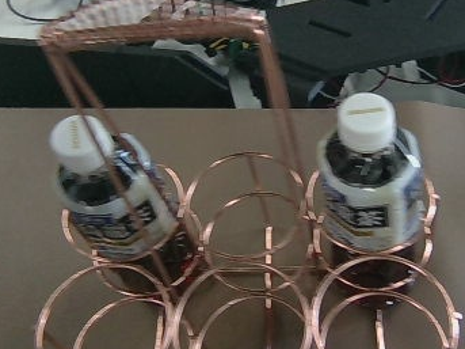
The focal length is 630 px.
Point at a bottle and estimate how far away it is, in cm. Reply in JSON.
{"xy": [99, 215], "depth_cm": 37.2}
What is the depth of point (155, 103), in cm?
68.1
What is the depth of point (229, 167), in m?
0.60
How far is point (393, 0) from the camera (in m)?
0.68
